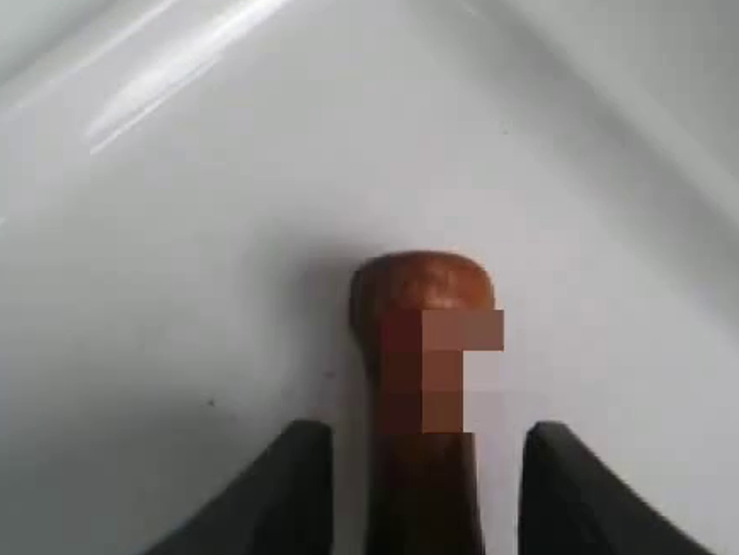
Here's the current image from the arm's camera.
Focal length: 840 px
From the camera's viewpoint, the closer of the spot at <600, 503> and the spot at <230, 269> is the spot at <600, 503>.
The Euclidean distance from the spot at <509, 322> to the spot at <600, 503> measures 6.8 cm.
Weighing the spot at <438, 389> against the spot at <366, 143> for camera distance, the nearer is the spot at <438, 389>.
By my estimate, the spot at <365, 443> is 14.9 cm from the camera.
